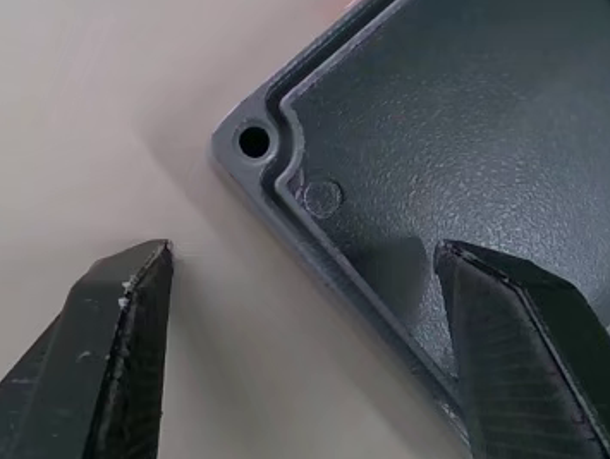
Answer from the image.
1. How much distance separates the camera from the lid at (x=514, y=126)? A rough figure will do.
11 centimeters
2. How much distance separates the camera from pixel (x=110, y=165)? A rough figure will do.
10 centimeters
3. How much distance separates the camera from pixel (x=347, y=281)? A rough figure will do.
10 centimeters
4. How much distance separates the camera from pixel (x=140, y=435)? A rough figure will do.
7 centimeters
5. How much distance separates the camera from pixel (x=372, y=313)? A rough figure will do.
10 centimeters
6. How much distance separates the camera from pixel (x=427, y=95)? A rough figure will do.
11 centimeters
